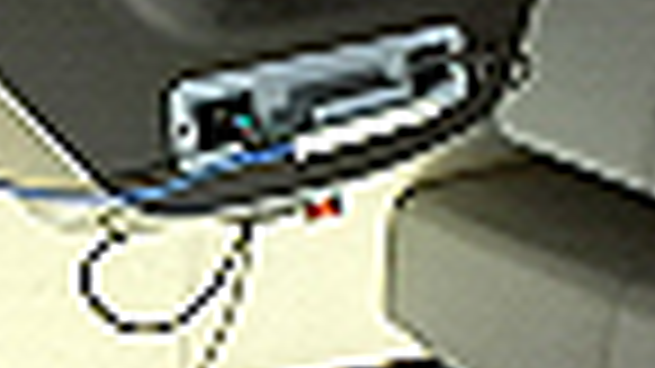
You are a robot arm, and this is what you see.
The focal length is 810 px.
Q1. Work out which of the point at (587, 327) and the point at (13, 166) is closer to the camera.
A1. The point at (13, 166)

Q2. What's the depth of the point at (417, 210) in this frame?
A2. 1025 millimeters

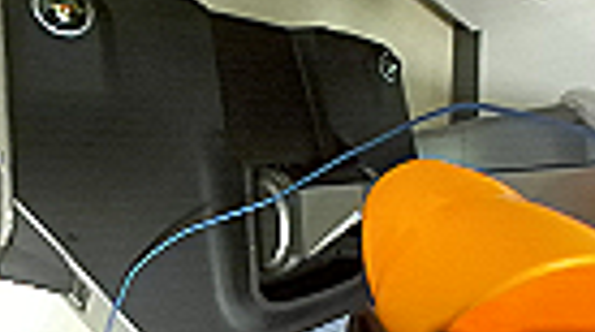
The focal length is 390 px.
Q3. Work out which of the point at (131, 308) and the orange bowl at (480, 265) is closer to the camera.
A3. The orange bowl at (480, 265)

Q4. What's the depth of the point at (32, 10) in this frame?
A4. 394 millimeters

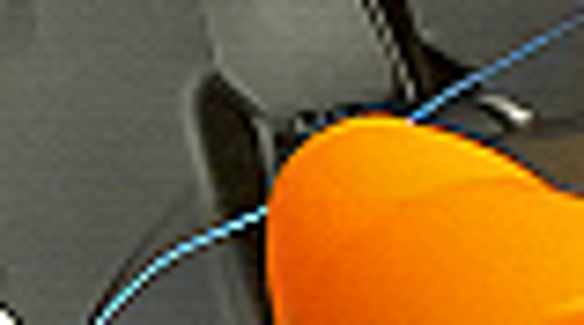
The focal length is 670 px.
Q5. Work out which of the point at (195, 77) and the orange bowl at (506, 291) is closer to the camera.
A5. The orange bowl at (506, 291)

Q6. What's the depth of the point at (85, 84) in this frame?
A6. 414 millimeters

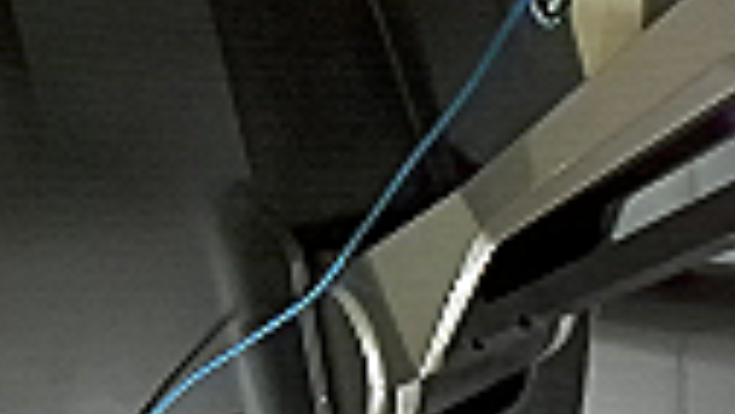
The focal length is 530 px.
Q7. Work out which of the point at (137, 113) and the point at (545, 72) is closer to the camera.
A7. The point at (137, 113)

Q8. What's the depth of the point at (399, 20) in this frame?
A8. 487 millimeters

